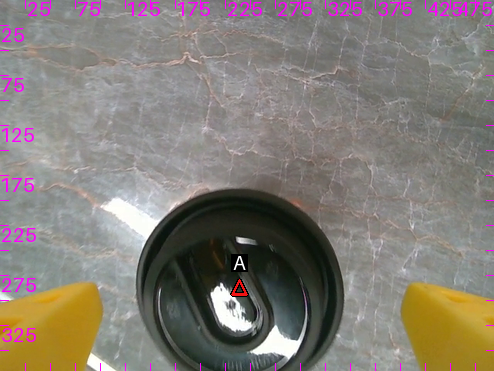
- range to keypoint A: 116mm.
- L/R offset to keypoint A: 4mm left.
